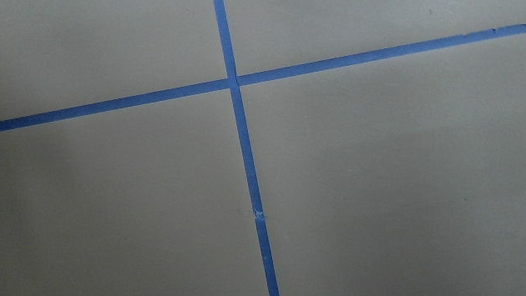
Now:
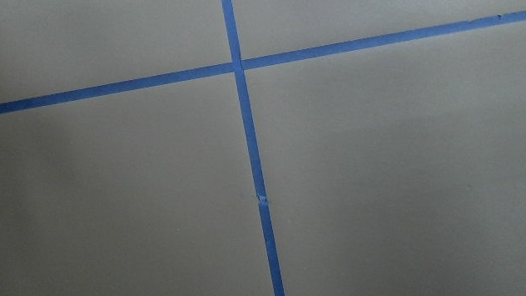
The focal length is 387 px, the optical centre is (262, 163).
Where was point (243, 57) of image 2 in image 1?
[238, 73]
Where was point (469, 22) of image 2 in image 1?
[464, 35]
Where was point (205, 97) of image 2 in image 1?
[201, 113]
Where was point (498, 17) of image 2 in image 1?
[493, 30]
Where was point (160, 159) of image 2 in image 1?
[156, 176]
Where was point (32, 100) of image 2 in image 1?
[28, 118]
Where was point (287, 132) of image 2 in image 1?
[283, 148]
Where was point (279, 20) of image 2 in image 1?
[274, 36]
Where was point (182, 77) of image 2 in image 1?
[178, 94]
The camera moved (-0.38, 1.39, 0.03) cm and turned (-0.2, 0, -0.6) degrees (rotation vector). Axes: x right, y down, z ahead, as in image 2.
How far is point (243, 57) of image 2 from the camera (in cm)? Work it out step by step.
Same point in image 1: (238, 73)
Lens distortion: small
Without the rotation = (238, 73) rotated by (0.2, 0, 0.6) degrees = (239, 71)
Disparity in y = 71 - 57 = 14 px
Pixels from centre = 71 - 163 = -92 px
Depth = (focal length · move down - pixels from centre · move ahead) / disparity = (387 · 1.39 - (-92) · 0.03) / 14 = (537.93 - (-2.76)) / 14 = 540.69 / 14 = 38.6 cm
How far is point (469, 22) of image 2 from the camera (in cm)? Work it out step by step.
Same point in image 1: (464, 35)
Lens distortion: small
Without the rotation = (464, 35) rotated by (0.2, 0, 0.6) degrees = (466, 36)
Disparity in y = 36 - 22 = 14 px
Pixels from centre = 36 - 163 = -127 px
Depth = (focal length · move down - pixels from centre · move ahead) / disparity = (387 · 1.39 - (-127) · 0.03) / 14 = (537.93 - (-3.81)) / 14 = 541.74 / 14 = 38.7 cm
